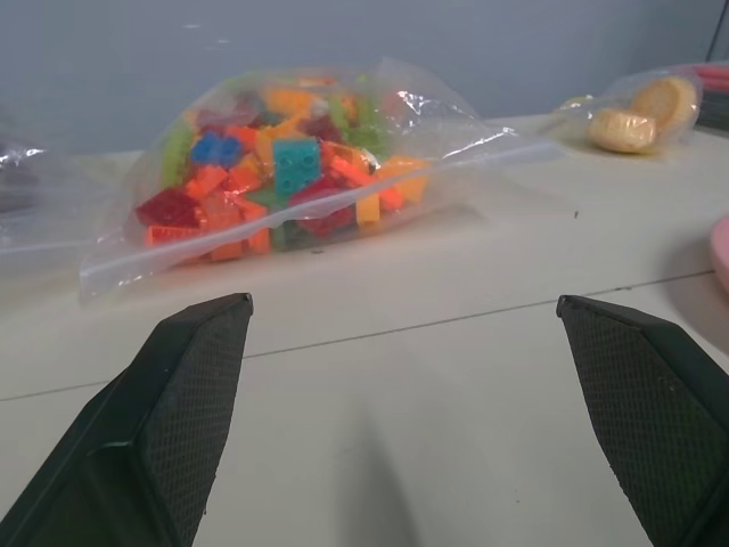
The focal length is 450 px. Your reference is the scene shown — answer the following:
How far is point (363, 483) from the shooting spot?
14.6 centimetres

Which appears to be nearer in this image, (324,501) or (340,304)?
(324,501)

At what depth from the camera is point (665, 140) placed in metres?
0.448

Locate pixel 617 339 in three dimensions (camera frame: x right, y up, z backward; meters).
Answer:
(0.045, -0.011, -0.080)

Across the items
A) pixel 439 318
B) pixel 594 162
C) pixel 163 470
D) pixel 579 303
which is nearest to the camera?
pixel 163 470

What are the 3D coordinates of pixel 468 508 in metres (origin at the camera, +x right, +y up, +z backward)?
(0.032, -0.071, -0.136)

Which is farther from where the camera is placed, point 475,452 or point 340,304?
point 340,304

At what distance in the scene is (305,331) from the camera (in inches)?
8.61

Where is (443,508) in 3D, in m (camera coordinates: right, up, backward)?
(0.024, -0.072, -0.137)

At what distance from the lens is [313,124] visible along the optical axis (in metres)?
0.296

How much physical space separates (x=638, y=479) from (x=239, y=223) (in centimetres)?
22.7

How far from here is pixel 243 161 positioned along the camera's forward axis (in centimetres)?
26.7

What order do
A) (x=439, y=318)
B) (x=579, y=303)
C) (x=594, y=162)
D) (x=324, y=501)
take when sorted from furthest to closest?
(x=594, y=162) > (x=439, y=318) > (x=324, y=501) > (x=579, y=303)

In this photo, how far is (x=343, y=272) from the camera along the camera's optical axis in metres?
0.262

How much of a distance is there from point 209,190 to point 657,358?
9.61 inches

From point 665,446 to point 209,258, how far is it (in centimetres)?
25.7

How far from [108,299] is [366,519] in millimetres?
188

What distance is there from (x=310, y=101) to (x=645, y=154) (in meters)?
0.354

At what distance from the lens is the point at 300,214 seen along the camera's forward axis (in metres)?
0.257

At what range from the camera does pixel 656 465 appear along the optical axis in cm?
6.8

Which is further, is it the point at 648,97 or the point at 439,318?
the point at 648,97

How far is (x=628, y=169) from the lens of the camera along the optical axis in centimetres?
41.7

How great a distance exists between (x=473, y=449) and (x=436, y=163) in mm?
206
